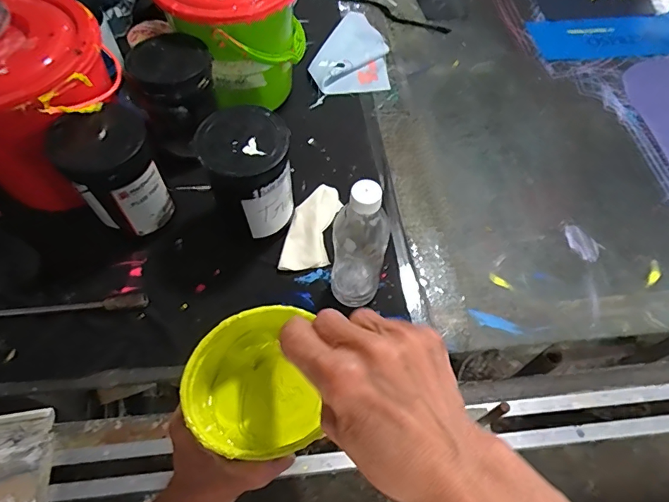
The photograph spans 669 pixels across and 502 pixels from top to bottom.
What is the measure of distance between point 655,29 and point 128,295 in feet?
3.360

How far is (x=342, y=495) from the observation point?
1124mm

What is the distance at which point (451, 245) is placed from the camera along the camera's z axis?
62.4cm

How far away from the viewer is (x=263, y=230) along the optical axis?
59.0 cm

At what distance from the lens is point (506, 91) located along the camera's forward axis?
2.497 ft

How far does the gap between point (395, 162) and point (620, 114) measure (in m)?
0.393

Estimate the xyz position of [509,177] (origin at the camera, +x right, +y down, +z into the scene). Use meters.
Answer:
(0.264, -0.111, 0.680)

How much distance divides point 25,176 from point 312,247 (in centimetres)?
43.5

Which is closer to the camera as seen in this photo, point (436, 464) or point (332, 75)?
point (436, 464)

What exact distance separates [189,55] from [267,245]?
25.9 centimetres

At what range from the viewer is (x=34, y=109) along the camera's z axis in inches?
19.47

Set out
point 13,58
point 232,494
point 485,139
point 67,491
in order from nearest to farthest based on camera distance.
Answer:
point 232,494, point 67,491, point 13,58, point 485,139

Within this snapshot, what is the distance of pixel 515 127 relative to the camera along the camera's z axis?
725mm

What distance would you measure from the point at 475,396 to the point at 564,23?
0.735 metres

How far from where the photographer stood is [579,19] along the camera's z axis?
33.82 inches

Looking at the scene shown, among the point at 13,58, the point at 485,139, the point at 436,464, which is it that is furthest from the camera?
the point at 485,139

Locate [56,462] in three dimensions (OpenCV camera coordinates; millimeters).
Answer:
(-284, 215, 458)

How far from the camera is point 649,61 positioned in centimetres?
79.7

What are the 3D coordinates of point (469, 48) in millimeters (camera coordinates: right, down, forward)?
(244, -365, 811)

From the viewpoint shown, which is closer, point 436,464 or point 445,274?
point 436,464

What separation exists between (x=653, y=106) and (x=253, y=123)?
0.674 m

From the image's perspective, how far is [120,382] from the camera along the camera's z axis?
52.6cm
